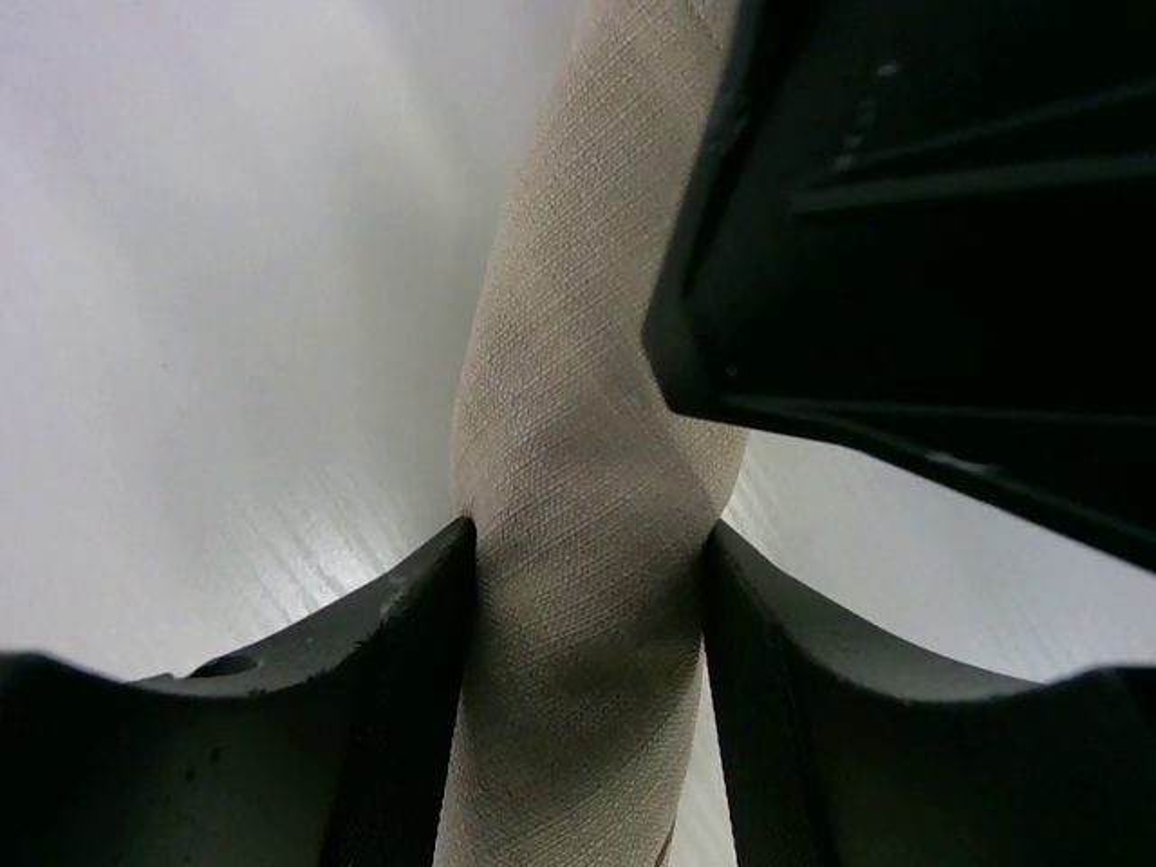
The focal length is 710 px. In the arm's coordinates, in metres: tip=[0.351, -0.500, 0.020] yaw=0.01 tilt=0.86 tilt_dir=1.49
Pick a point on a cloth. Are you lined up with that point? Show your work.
Cloth: pixel (591, 492)
Where the gripper would land, going straight down: (580, 525)
Error right in the image ≈ -0.001 m
Error up in the image ≈ 0.010 m
Image right, in the arm's axes = (cos(yaw), sin(yaw)) = (cos(0.01), sin(0.01)) = (1.000, 0.010)
Image up, in the arm's axes = (-sin(yaw), cos(yaw)) = (-0.010, 1.000)
Move = error right * image right + error up * image up = -0.001 * (1.000, 0.010) + 0.010 * (-0.010, 1.000) = (-0.001, 0.010) m
Target = tip + move = (0.351, -0.500) + (-0.001, 0.010) = (0.350, -0.490) m
Length of the move = sqrt((-0.001)^2 + 0.010^2) = 0.010 m
Lined up (within 0.02 m)? 0.010 < 0.02, so yes
